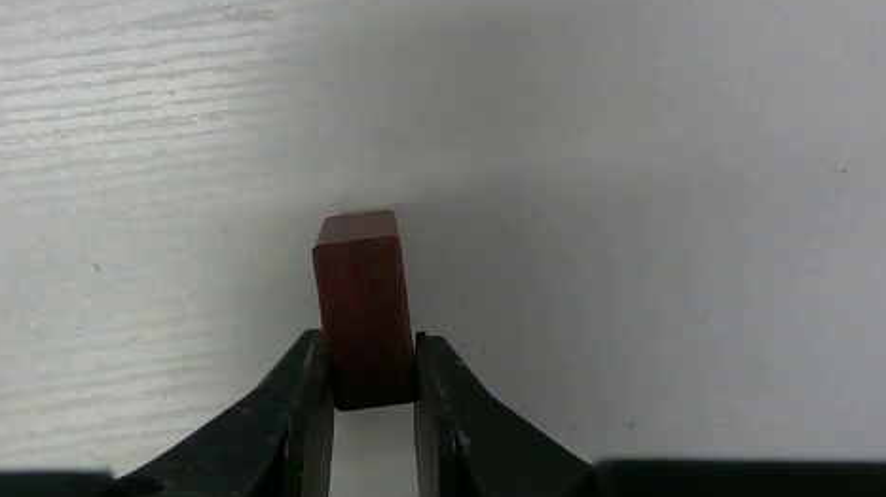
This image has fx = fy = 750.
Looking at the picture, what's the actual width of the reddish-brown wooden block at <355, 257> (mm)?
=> Something like 15 millimeters.
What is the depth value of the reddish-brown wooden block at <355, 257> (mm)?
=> About 131 millimeters from the camera.
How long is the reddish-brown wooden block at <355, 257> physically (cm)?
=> I'd guess 4 centimeters.
